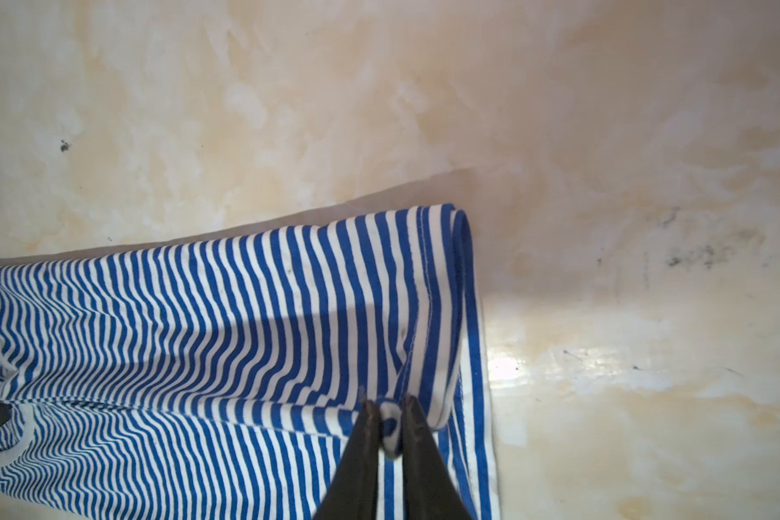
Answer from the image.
Question: how far left-right is the striped cloth @ x=185, y=365 relative to the hand
Roughly is fine.
Answer: Should be 0.13 m left.

Question: would 0.2 m of forward travel leave the gripper short of the striped cloth @ x=185, y=365
(yes/no)
Answer: no

